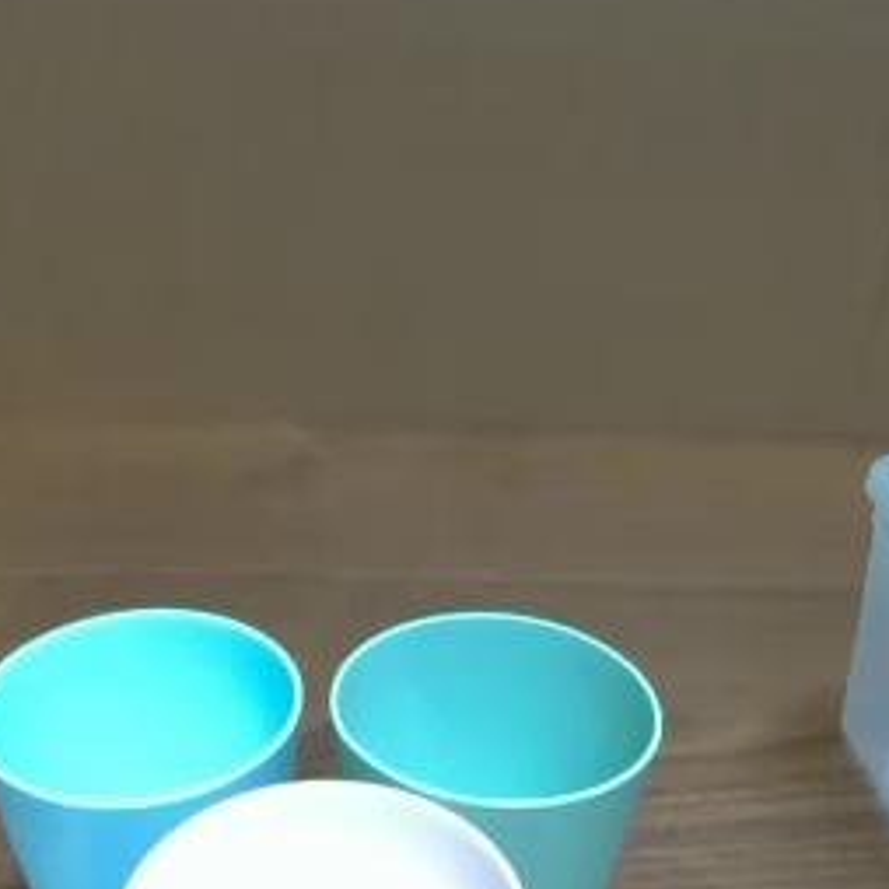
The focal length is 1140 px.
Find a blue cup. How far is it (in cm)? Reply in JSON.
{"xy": [138, 712], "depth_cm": 30.1}
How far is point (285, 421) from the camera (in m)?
0.615
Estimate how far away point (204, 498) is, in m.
0.542
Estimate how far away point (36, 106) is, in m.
0.531
